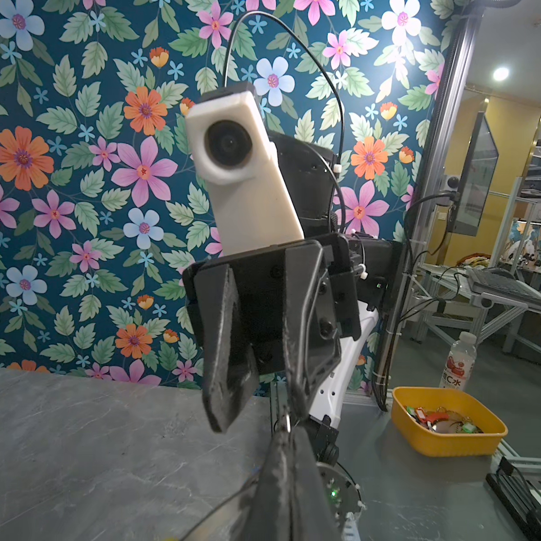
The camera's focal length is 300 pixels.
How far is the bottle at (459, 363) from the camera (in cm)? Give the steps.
Real size: about 15.3 cm
Opposite edges: (452, 387), (469, 332)
Size in pixels = sqrt((469 - 452)^2 + (387 - 332)^2) = 58 px
Distance = focal length * real size / size in pixels = 300 * 15.3 / 58 = 79.1 cm
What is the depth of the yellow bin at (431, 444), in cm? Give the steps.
Real size: about 25.7 cm
Opposite edges: (393, 420), (504, 424)
Size in pixels = sqrt((504 - 393)^2 + (424 - 420)^2) = 111 px
Distance = focal length * real size / size in pixels = 300 * 25.7 / 111 = 69.5 cm
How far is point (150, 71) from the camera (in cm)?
63.4
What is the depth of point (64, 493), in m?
0.448
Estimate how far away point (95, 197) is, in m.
0.681
